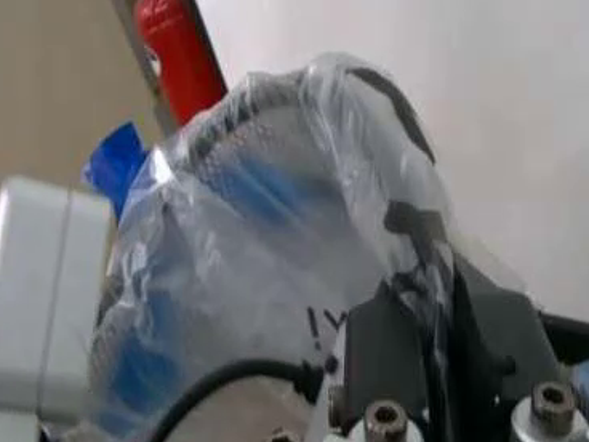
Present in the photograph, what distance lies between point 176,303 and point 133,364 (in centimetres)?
2.8

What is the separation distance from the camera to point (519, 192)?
530 mm

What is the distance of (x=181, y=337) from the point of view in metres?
0.23

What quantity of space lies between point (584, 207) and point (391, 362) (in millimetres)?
463

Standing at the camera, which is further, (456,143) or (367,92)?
(456,143)

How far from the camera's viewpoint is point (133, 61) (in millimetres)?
2440

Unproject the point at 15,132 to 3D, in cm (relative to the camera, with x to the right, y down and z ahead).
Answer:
(-104.7, -24.4, 216.8)

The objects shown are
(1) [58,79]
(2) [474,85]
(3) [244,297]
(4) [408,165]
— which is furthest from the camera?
(1) [58,79]

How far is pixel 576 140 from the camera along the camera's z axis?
0.46 metres

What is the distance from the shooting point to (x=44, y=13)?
2.22 m

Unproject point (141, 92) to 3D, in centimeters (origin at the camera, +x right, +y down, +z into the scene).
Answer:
(-65.8, -41.5, 244.7)

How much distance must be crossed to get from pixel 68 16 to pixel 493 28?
2.14 metres

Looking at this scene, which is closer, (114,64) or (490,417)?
(490,417)

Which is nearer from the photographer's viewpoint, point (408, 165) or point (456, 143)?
point (408, 165)

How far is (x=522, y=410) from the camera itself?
84 mm

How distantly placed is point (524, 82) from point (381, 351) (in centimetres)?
44.1

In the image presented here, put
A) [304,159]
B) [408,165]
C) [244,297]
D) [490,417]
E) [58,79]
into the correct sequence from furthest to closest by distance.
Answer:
[58,79] → [244,297] → [304,159] → [408,165] → [490,417]

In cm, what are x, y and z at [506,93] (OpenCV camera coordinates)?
(20.6, -9.3, 49.6)

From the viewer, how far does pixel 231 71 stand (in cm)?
84.2

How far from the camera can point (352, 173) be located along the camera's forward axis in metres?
0.14

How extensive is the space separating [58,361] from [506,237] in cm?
52.9

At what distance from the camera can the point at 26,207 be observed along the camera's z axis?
131 millimetres
